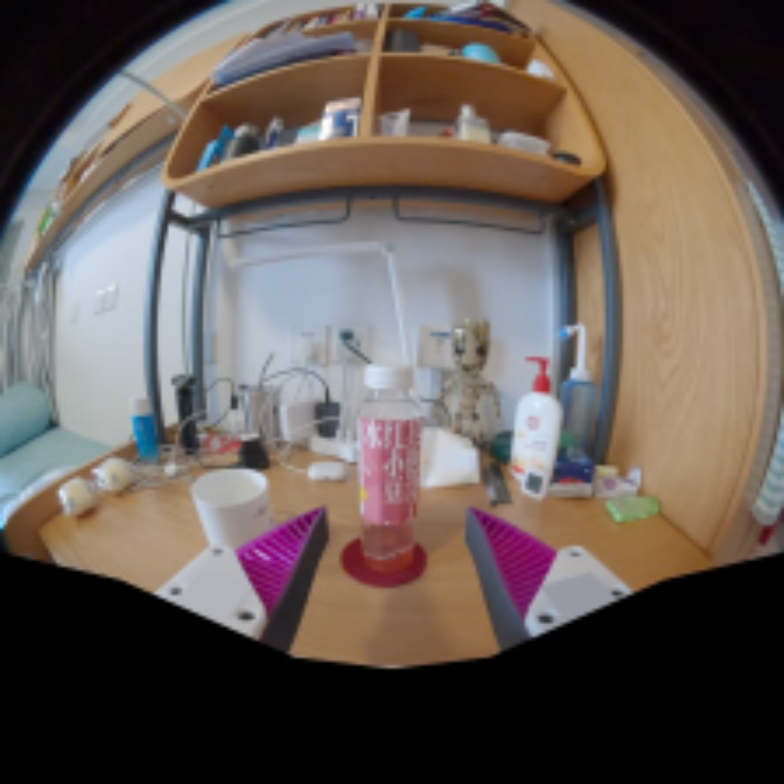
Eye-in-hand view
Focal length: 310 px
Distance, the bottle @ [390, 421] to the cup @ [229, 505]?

14.6 cm

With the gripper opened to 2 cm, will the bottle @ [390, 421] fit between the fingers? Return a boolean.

False

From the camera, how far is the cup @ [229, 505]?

20.5 cm

